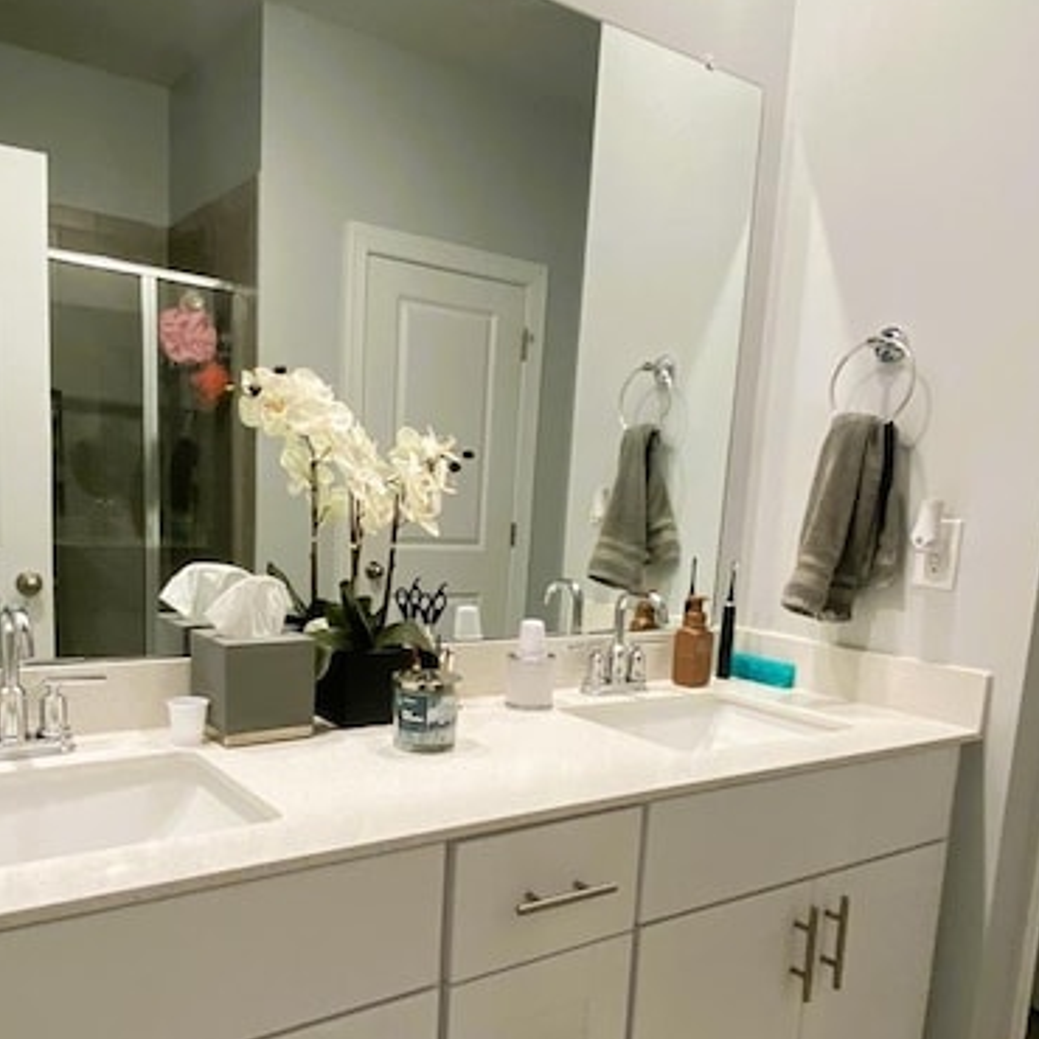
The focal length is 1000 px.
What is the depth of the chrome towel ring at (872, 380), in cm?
181.7
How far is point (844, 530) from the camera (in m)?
1.812
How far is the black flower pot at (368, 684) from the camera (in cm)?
153.1
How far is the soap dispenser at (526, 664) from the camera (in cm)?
171.0
